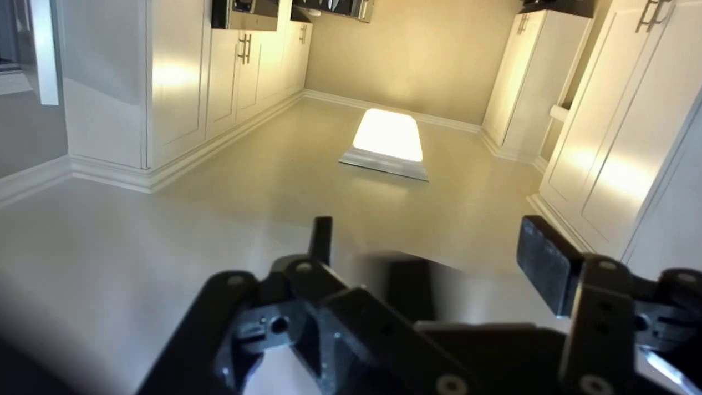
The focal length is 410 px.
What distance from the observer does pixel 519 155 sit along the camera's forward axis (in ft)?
11.374

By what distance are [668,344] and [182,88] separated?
1.885 metres

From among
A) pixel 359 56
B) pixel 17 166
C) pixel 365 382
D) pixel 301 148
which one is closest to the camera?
pixel 365 382

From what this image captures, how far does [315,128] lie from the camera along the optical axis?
305.2 cm

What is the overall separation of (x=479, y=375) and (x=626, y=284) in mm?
61

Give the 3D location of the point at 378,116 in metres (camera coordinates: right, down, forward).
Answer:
(0.230, -0.678, 3.416)

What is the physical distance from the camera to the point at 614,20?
6.636ft

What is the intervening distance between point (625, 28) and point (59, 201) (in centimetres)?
248.6

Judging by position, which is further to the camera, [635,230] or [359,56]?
[359,56]

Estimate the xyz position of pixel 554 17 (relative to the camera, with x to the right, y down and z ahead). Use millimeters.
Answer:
(1575, -1396, 3151)

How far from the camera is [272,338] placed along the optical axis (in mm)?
116

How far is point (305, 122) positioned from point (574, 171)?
6.277ft

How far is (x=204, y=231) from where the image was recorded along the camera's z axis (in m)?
1.413

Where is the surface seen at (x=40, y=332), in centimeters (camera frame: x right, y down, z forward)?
(-68.1, 29.7, 89.8)

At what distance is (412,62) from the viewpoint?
12.993 ft

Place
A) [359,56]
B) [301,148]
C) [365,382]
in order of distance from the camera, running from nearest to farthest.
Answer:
1. [365,382]
2. [301,148]
3. [359,56]

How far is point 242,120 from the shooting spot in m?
2.525

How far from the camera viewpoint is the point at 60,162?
1581mm

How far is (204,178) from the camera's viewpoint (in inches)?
72.10

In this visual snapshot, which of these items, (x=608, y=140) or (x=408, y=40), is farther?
(x=408, y=40)

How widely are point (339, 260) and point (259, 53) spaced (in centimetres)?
175.4

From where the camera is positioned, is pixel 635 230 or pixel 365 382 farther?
pixel 635 230

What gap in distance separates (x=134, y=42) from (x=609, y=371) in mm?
1703
